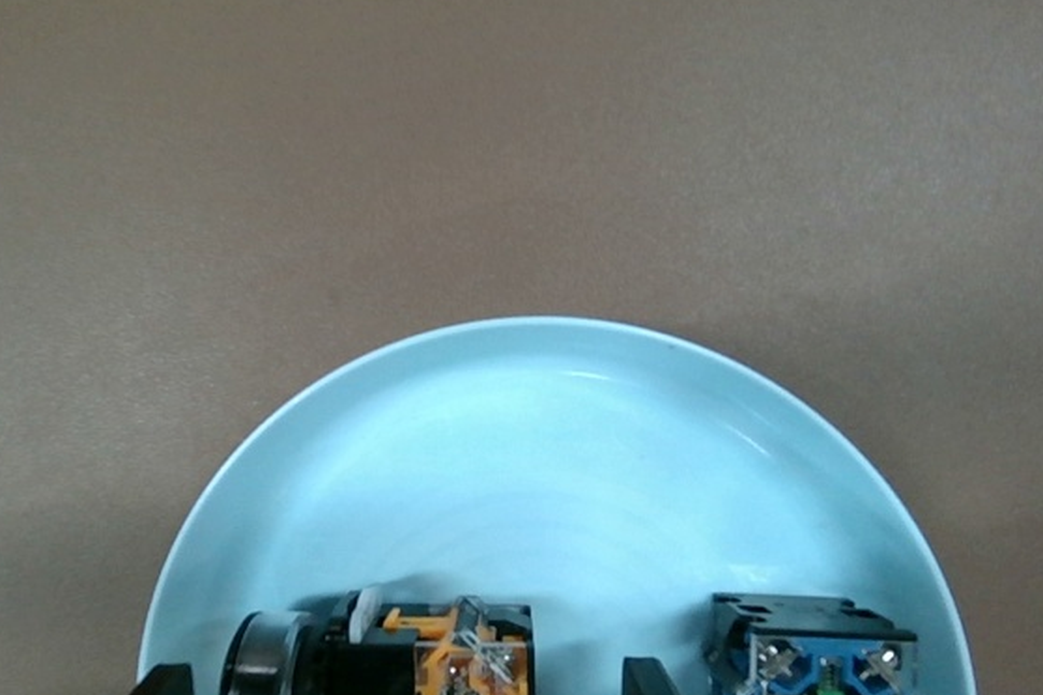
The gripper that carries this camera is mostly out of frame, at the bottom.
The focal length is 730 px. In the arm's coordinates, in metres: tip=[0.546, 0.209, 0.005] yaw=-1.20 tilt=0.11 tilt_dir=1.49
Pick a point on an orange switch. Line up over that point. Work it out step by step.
Orange switch: pixel (385, 692)
Where the gripper would land: (412, 676)
Error right in the image ~ -0.003 m
Error up in the image ~ 0.003 m
Image right, in the arm's axes = (cos(yaw), sin(yaw)) = (cos(-1.20), sin(-1.20)) = (0.362, -0.932)
Image up, in the arm's axes = (-sin(yaw), cos(yaw)) = (0.932, 0.362)
Move = error right * image right + error up * image up = -0.003 * (0.362, -0.932) + 0.003 * (0.932, 0.362) = (0.002, 0.004) m
Goal = tip + move = (0.546, 0.209) + (0.002, 0.004) = (0.548, 0.213) m
Length of the move = sqrt(0.002**2 + 0.004**2) = 0.004 m
Lined up already (within 0.02 m)? 0.004 < 0.02, so yes
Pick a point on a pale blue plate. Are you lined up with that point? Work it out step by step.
Pale blue plate: pixel (565, 449)
Where the gripper would land: (412, 676)
Error right in the image ~ 0.036 m
Error up in the image ~ 0.050 m
Image right, in the arm's axes = (cos(yaw), sin(yaw)) = (cos(-1.20), sin(-1.20)) = (0.362, -0.932)
Image up, in the arm's axes = (-sin(yaw), cos(yaw)) = (0.932, 0.362)
Move = error right * image right + error up * image up = 0.036 * (0.362, -0.932) + 0.050 * (0.932, 0.362) = (0.060, -0.015) m
Goal = tip + move = (0.546, 0.209) + (0.060, -0.015) = (0.606, 0.194) m
Length of the move = sqrt(0.060**2 + (-0.015)**2) = 0.062 m
Lined up (within 0.02 m)? 0.062 >= 0.02, so no
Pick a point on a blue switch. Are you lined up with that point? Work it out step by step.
Blue switch: pixel (814, 673)
Where the gripper would land: (412, 676)
Error right in the image ~ 0.083 m
Error up in the image ~ 0.007 m
Image right, in the arm's axes = (cos(yaw), sin(yaw)) = (cos(-1.20), sin(-1.20)) = (0.362, -0.932)
Image up, in the arm's axes = (-sin(yaw), cos(yaw)) = (0.932, 0.362)
Move = error right * image right + error up * image up = 0.083 * (0.362, -0.932) + 0.007 * (0.932, 0.362) = (0.037, -0.075) m
Goal = tip + move = (0.546, 0.209) + (0.037, -0.075) = (0.583, 0.134) m
Length of the move = sqrt(0.037**2 + (-0.075)**2) = 0.084 m
Lined up (within 0.02 m)? 0.084 >= 0.02, so no
